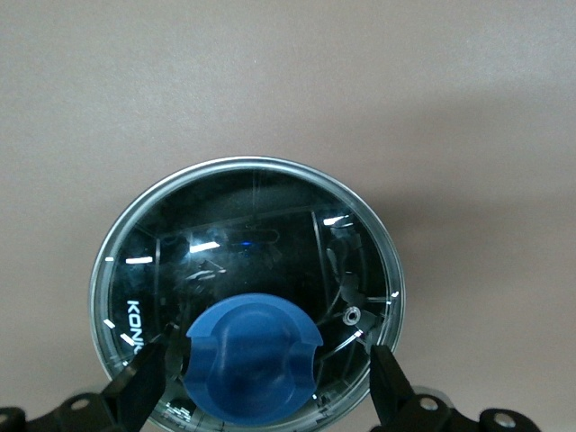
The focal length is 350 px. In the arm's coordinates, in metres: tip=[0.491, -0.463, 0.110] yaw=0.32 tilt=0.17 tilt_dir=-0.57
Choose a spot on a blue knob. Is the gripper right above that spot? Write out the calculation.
Blue knob: at (254, 358)
Where the gripper would land: (268, 351)
Error right in the image ≈ -0.007 m
Error up in the image ≈ 0.005 m
Image right, in the arm's axes = (cos(yaw), sin(yaw)) = (cos(0.32), sin(0.32)) = (0.949, 0.315)
Image up, in the arm's axes = (-sin(yaw), cos(yaw)) = (-0.315, 0.949)
Move = error right × image right + error up × image up = -0.007 × (0.949, 0.315) + 0.005 × (-0.315, 0.949) = (-0.008, 0.003) m
Target = tip + move = (0.491, -0.463) + (-0.008, 0.003) = (0.483, -0.460) m
Distance to move = √((-0.008)² + 0.003²) = 0.009 m
Lined up (within 0.02 m)? 0.009 < 0.02, so yes
